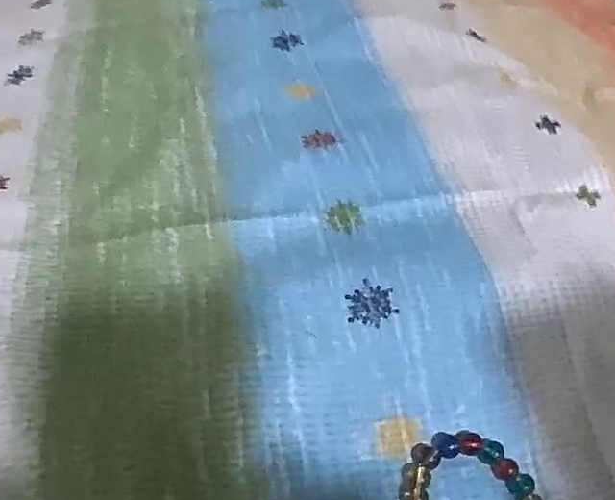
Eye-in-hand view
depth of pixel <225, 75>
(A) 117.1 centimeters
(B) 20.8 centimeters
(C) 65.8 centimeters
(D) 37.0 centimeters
(D)
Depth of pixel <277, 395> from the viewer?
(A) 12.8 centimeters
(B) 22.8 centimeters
(B)
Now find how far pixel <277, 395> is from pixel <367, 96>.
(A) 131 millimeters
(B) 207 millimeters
(B)
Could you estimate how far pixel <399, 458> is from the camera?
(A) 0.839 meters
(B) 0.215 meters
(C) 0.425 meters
(B)
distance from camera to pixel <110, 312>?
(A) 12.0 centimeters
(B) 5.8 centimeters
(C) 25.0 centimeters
(C)
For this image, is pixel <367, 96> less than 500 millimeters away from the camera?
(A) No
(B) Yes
(B)
